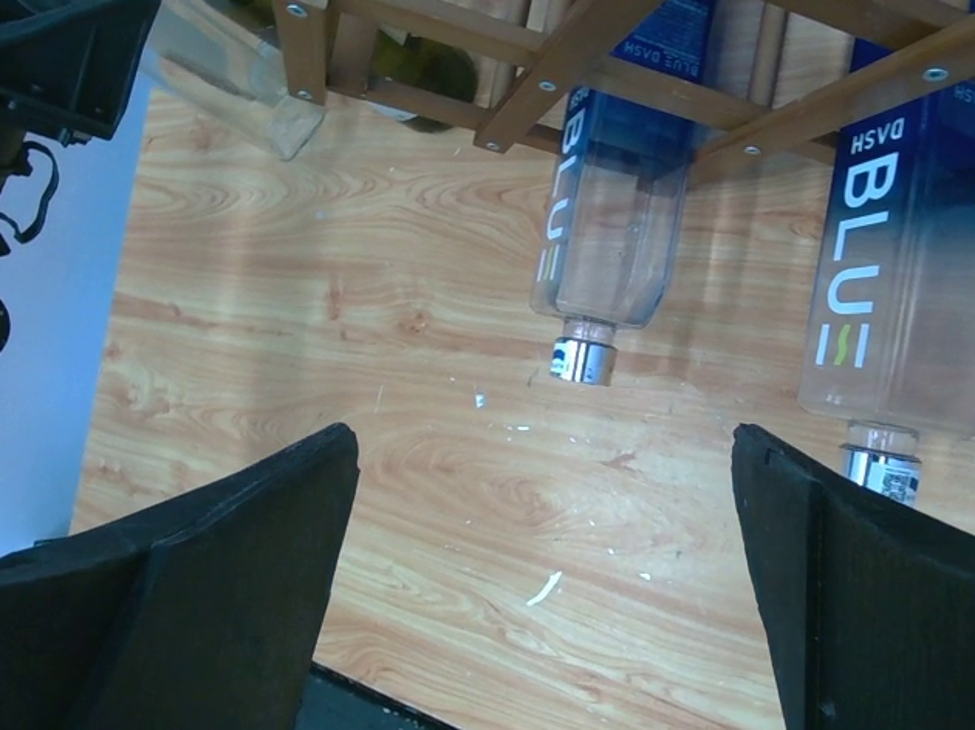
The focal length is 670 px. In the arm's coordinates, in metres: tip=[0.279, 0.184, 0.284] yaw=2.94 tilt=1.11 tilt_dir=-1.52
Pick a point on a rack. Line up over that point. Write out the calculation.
Rack: pixel (955, 45)
Where the gripper would land: (766, 464)
Offset right in the image ≈ 0.097 m
Offset up in the image ≈ 0.126 m
Image right, in the arm's axes = (cos(yaw), sin(yaw)) = (cos(2.94), sin(2.94)) = (-0.980, 0.200)
Image up, in the arm's axes = (-sin(yaw), cos(yaw)) = (-0.200, -0.980)
Move = offset right × image right + offset up × image up = 0.097 × (-0.980, 0.200) + 0.126 × (-0.200, -0.980) = (-0.120, -0.104) m
New position = tip + move = (0.279, 0.184) + (-0.120, -0.104) = (0.159, 0.080) m
Length of the move = √((-0.120)² + (-0.104)²) = 0.159 m
Lined up already (within 0.02 m)? 0.159 ≥ 0.02, so no
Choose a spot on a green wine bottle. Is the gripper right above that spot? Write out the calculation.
Green wine bottle: pixel (413, 61)
Where the gripper would land: (766, 464)
Offset right in the image ≈ -0.204 m
Offset up in the image ≈ 0.268 m
Image right, in the arm's axes = (cos(yaw), sin(yaw)) = (cos(2.94), sin(2.94)) = (-0.980, 0.200)
Image up, in the arm's axes = (-sin(yaw), cos(yaw)) = (-0.200, -0.980)
Move = offset right × image right + offset up × image up = -0.204 × (-0.980, 0.200) + 0.268 × (-0.200, -0.980) = (0.146, -0.303) m
New position = tip + move = (0.279, 0.184) + (0.146, -0.303) = (0.425, -0.119) m
Length of the move = √(0.146² + (-0.303)²) = 0.336 m
Lined up (within 0.02 m)? 0.336 ≥ 0.02, so no
